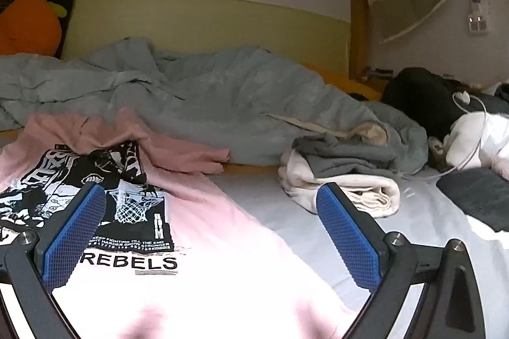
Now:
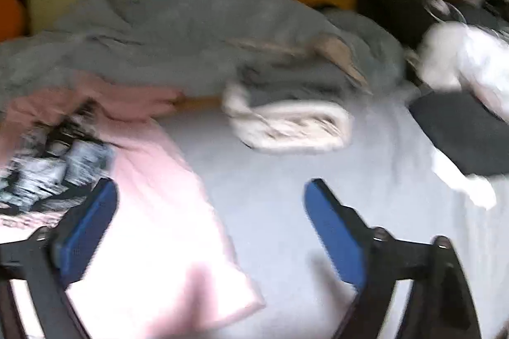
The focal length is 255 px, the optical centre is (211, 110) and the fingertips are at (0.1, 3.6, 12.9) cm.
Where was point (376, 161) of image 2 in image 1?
[422, 226]
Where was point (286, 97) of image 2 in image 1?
[350, 170]
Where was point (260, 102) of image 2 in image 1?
[326, 173]
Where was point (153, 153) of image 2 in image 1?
[216, 205]
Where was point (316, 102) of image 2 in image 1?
[375, 175]
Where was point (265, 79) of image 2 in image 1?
[333, 152]
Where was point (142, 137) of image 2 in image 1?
[196, 189]
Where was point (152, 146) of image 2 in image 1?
[215, 199]
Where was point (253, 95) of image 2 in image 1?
[318, 166]
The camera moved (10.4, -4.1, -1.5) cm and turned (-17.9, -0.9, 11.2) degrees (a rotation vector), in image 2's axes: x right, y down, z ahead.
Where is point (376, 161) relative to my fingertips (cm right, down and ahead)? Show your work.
Same point in image 1: (422, 226)
Lens distortion: too large to triangulate
Depth by eye: about 26.8 cm
Right of the camera: about 20.8 cm
Down from the camera: about 6.4 cm
Offset = (right, down, depth) - fingertips = (20.8, 6.4, 26.8) - (0.1, 3.6, 12.9) = (20.7, 2.8, 13.9) cm
Is that point where the fingertips would close? no
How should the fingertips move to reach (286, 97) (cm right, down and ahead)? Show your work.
Same point in image 1: (350, 170)
Lens distortion: too large to triangulate
Depth by eye: about 33.9 cm
Right of the camera: about 10.3 cm
Down from the camera: about -1.7 cm
Offset = (right, down, depth) - fingertips = (10.3, -1.7, 33.9) - (0.1, 3.6, 12.9) = (10.2, -5.3, 21.0) cm
Is that point where the fingertips would close? no
